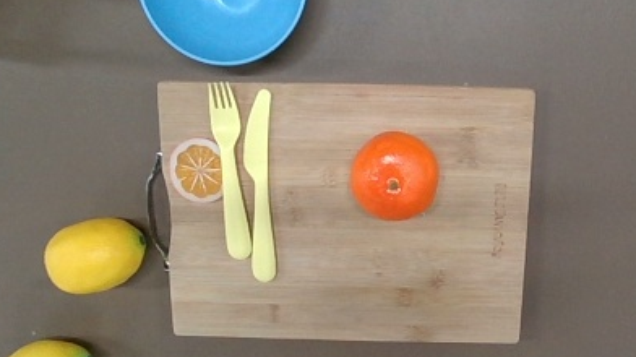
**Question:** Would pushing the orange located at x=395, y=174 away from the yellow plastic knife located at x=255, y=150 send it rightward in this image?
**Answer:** yes

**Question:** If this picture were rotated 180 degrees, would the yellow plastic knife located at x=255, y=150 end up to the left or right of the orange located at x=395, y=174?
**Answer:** right

